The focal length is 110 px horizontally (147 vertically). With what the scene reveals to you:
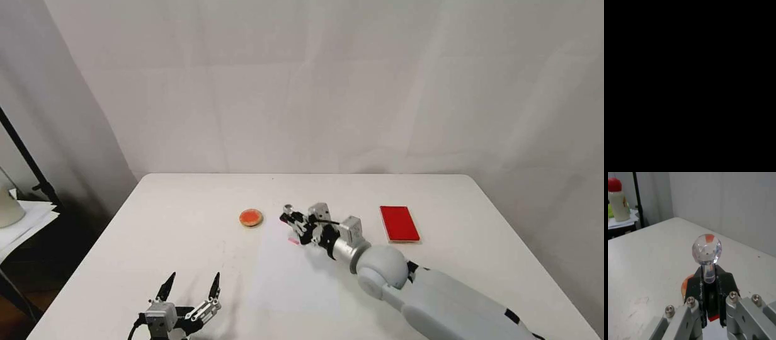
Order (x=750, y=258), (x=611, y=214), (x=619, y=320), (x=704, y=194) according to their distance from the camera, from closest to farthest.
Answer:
1. (x=619, y=320)
2. (x=750, y=258)
3. (x=704, y=194)
4. (x=611, y=214)

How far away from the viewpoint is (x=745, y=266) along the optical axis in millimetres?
317

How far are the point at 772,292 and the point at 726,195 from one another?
0.276 metres

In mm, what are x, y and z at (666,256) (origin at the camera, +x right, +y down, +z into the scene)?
(-81, 2, 383)

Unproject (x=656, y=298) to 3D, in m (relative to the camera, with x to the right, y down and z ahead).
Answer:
(-0.081, 0.073, 0.269)

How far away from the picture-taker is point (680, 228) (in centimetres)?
54.8

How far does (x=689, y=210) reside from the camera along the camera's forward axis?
58.4cm

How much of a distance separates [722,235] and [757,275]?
20.2 centimetres

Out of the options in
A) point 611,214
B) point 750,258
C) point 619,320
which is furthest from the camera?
point 611,214

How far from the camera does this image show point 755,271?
30.1cm

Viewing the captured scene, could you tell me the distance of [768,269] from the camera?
0.969 ft

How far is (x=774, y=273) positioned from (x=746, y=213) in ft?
0.536

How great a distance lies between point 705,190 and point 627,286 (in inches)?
14.62

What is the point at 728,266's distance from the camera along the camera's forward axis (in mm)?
323

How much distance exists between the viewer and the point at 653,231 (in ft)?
1.777

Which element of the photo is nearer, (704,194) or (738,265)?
(738,265)

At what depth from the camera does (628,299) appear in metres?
0.275

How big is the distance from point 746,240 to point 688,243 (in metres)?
0.212

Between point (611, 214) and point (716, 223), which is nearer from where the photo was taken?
point (716, 223)

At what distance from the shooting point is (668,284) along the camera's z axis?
0.295 m

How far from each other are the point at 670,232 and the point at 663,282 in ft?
0.826

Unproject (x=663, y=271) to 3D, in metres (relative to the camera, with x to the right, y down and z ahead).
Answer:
(-0.080, 0.032, 0.333)
